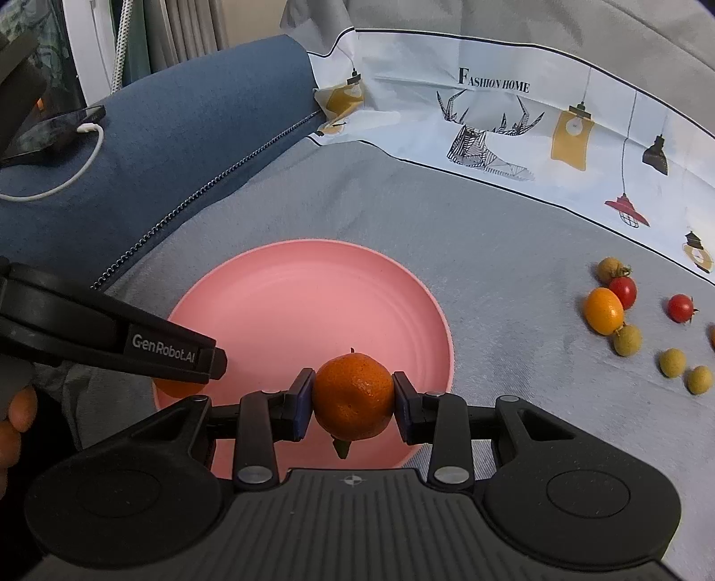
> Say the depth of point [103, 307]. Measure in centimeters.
Point [103, 307] lies at roughly 6.7 cm from the camera.
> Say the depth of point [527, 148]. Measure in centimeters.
Point [527, 148] lies at roughly 41.0 cm from the camera.
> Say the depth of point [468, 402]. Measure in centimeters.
Point [468, 402] lies at roughly 19.9 cm from the camera.
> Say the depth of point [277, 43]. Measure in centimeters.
Point [277, 43] lies at roughly 40.1 cm from the camera.
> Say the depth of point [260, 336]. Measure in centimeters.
Point [260, 336] lies at roughly 23.2 cm from the camera.
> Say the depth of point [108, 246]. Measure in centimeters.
Point [108, 246] lies at roughly 23.2 cm from the camera.
